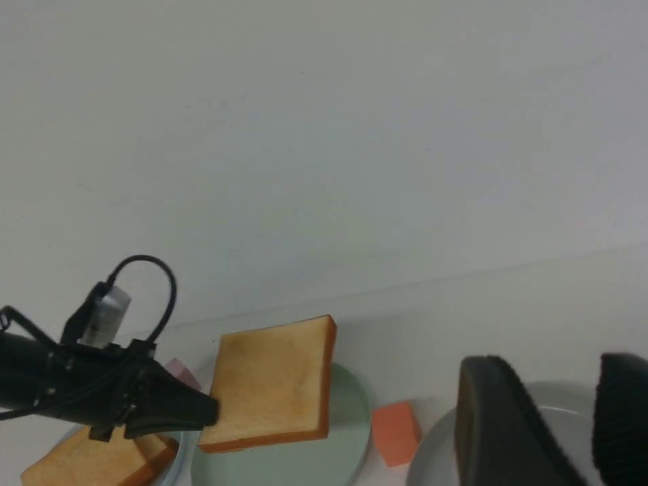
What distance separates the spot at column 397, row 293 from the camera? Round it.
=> ~72 cm
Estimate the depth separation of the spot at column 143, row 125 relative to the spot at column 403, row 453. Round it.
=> ~11 cm
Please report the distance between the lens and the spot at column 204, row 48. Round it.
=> ~57 cm
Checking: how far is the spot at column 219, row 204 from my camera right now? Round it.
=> ~69 cm
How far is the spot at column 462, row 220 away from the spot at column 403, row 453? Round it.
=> ~25 cm
